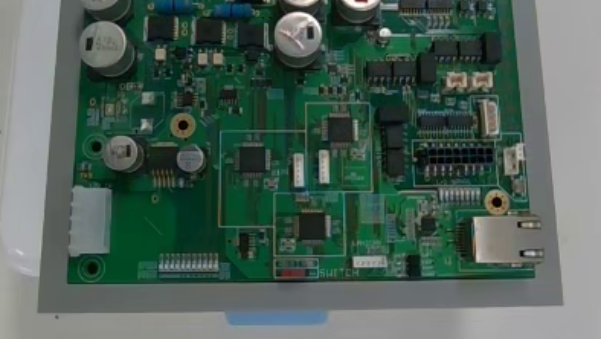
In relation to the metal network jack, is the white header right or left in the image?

Left

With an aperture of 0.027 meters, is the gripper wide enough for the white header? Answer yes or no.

Yes

